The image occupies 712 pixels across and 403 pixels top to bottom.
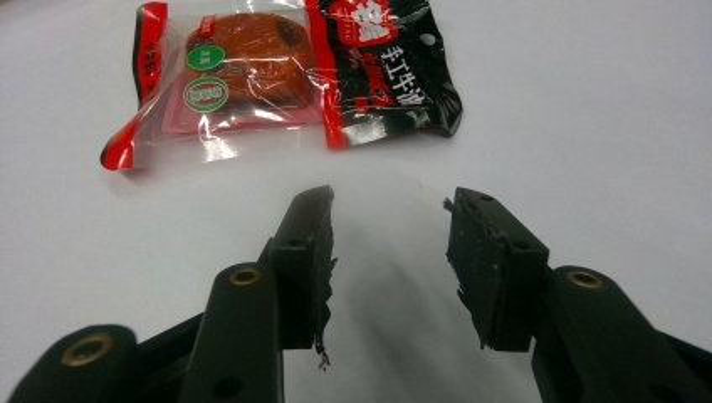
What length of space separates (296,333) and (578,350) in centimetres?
5.0

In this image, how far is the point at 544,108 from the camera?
0.571 ft

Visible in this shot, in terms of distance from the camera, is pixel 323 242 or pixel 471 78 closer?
pixel 323 242

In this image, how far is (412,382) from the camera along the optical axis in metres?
0.108

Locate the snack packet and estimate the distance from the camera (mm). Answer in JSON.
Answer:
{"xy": [286, 76], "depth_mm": 163}

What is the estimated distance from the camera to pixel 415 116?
156mm

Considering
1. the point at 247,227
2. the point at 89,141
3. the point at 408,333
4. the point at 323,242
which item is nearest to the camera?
the point at 323,242

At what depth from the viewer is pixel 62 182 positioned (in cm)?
15.0

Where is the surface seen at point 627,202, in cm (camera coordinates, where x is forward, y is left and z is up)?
(14.3, -10.8, -0.1)

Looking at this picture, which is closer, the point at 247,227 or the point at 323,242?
the point at 323,242

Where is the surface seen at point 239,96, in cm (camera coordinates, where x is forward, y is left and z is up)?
(15.7, 5.0, 4.5)

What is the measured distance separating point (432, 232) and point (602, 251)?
6.1cm

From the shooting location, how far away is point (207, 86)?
0.156 m

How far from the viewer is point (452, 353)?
0.368ft

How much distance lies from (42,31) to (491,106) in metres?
0.258

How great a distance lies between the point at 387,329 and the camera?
4.57 inches

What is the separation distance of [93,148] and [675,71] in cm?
28.9

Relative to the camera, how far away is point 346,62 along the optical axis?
173mm
